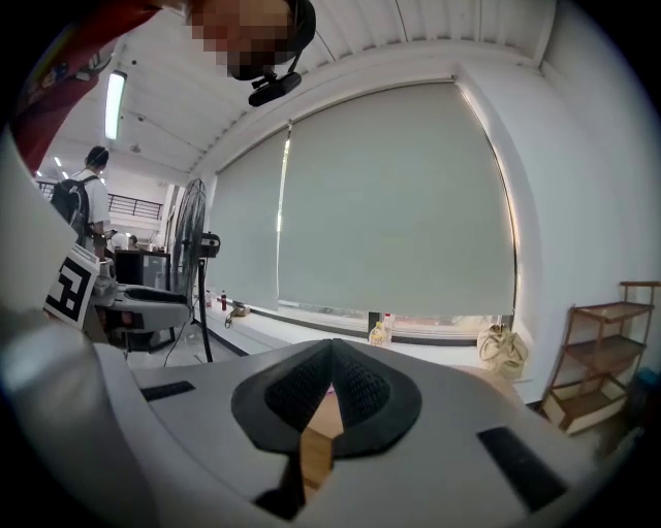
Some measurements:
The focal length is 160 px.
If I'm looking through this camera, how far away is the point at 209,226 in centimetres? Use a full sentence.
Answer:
The camera is separated from the point at 209,226 by 216 cm.
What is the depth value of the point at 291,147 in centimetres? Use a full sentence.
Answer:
Looking through the camera, the point at 291,147 is about 142 cm away.
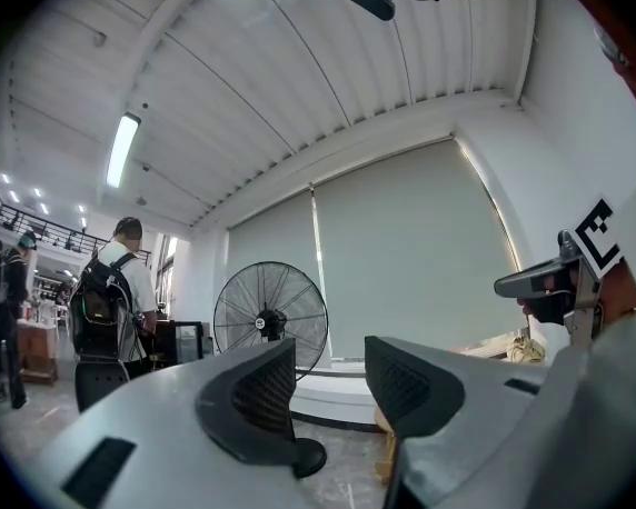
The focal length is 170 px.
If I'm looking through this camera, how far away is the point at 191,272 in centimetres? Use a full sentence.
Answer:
The camera is separated from the point at 191,272 by 294 cm.
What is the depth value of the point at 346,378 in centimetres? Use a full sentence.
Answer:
Looking through the camera, the point at 346,378 is about 139 cm away.
